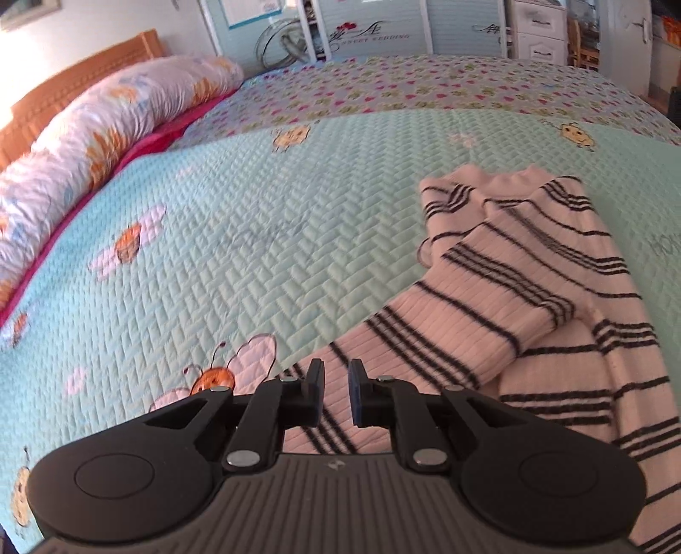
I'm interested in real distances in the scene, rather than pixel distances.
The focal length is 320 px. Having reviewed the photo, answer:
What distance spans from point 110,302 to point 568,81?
51.94 inches

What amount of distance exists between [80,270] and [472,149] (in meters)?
0.717

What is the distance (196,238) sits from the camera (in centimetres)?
41.2

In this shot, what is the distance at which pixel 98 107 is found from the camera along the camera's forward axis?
593 mm

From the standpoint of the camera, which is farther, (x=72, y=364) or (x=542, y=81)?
(x=542, y=81)

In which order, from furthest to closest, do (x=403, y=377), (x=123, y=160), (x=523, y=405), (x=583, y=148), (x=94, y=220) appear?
(x=123, y=160), (x=94, y=220), (x=583, y=148), (x=403, y=377), (x=523, y=405)

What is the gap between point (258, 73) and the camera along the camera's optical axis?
184.3cm

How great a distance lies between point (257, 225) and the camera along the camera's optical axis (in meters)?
0.399

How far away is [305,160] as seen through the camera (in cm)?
48.5

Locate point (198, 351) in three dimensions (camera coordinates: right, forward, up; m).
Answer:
(-0.136, 0.286, -0.062)

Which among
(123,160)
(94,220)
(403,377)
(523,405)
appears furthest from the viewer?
(123,160)

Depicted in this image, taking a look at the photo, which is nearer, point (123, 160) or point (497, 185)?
point (497, 185)

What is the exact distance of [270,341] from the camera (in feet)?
0.895

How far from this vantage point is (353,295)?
28.5 cm

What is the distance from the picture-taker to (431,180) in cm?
34.6

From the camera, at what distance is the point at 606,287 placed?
0.195m

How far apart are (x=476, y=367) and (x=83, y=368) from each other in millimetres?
438

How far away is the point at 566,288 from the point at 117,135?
3.338ft

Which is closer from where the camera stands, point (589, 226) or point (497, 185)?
point (589, 226)

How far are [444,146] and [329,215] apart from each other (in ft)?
0.743

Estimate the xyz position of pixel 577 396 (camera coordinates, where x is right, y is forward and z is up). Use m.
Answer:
(0.154, 0.149, -0.069)

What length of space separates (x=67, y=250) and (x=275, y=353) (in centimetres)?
62.8

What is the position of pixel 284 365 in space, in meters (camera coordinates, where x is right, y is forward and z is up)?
(-0.043, 0.256, -0.064)
